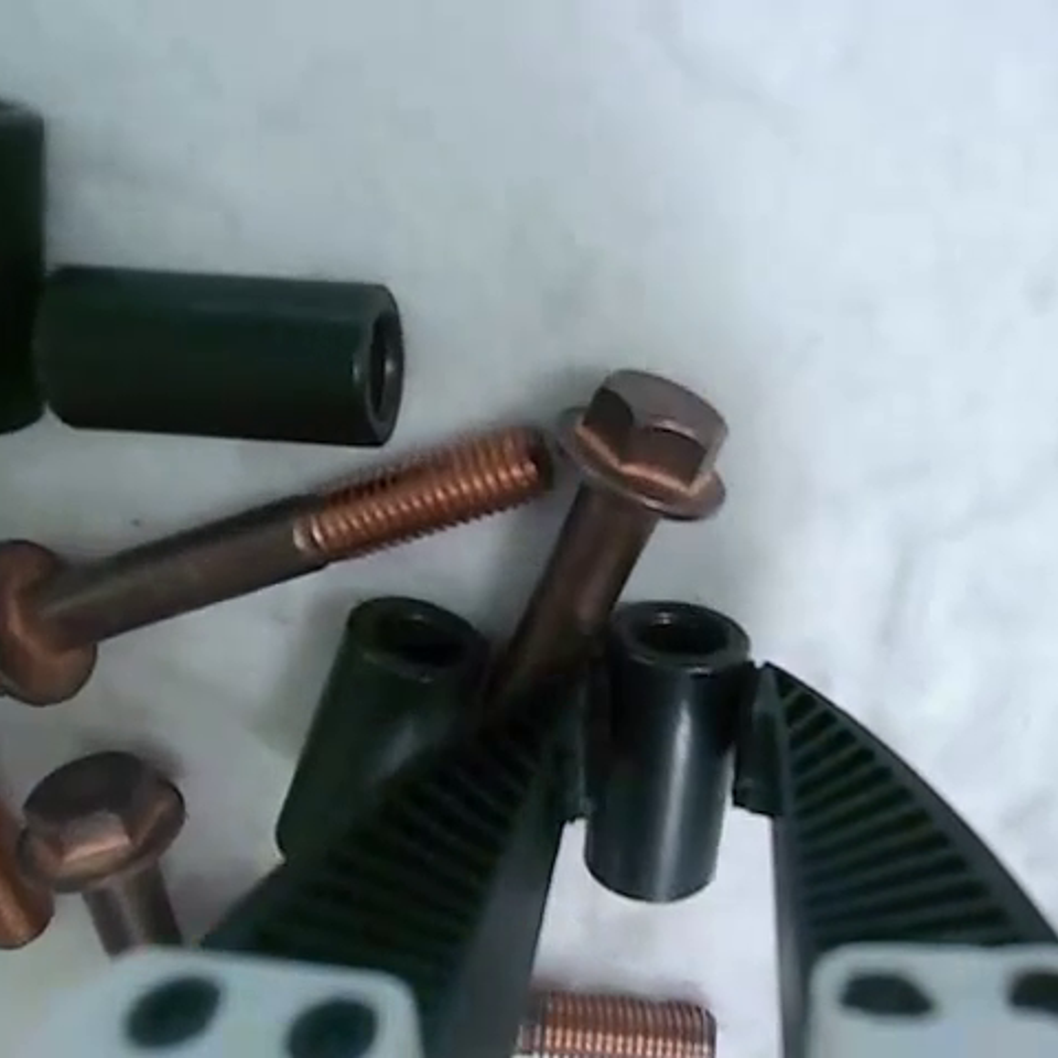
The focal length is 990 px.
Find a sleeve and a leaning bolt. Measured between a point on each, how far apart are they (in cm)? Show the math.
Sleeve: pixel (668, 774), depth ~ 11.7 cm
Leaning bolt: pixel (580, 565), depth ~ 11.5 cm
Offset in the image plane ~ 2.7 cm
Depth offset = 11.7 - 11.5 = 0.2 cm
Distance = sqrt(offset in the image plane**2 + depth offset**2) = sqrt(2.7**2 + 0.2**2) = 2.7 cm
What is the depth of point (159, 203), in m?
0.106
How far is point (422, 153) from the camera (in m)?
0.103
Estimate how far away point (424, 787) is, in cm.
10.2
